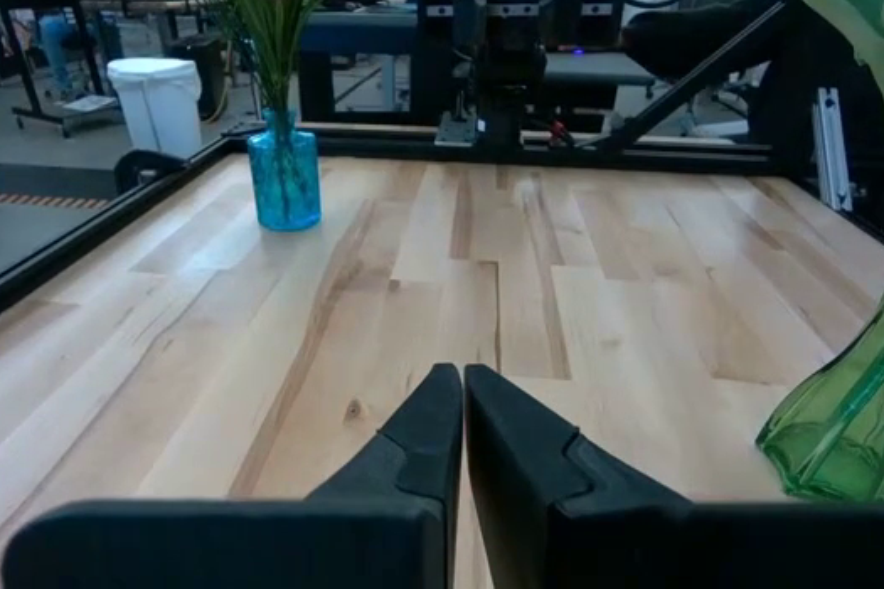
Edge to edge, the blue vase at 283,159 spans 5.9 centimeters.
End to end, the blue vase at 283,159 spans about 10.7 centimeters.
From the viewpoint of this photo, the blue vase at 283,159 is 50.0 centimeters away.
